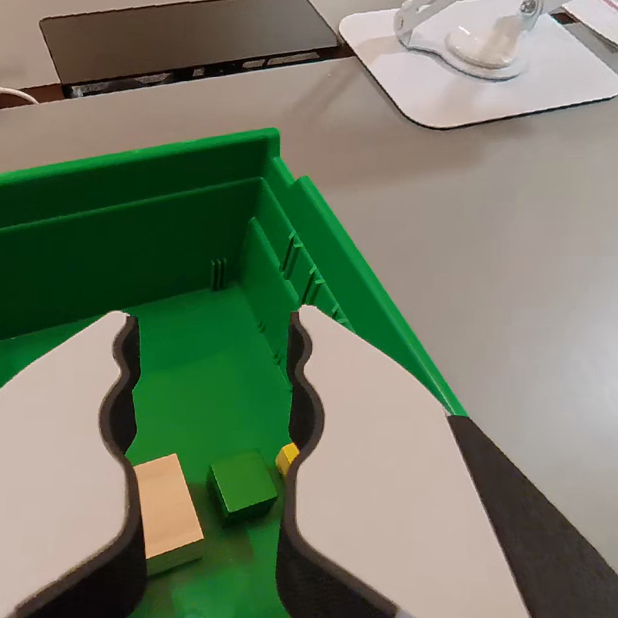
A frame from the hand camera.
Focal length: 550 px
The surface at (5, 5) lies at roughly 18.8 inches from the camera.
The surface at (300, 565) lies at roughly 2.7 inches from the camera.
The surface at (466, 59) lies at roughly 21.2 inches from the camera.
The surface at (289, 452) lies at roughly 10.5 inches from the camera.
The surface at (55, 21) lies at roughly 18.8 inches from the camera.
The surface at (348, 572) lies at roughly 2.6 inches from the camera.
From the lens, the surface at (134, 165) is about 9.9 inches away.
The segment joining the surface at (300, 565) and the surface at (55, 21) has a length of 21.4 inches.
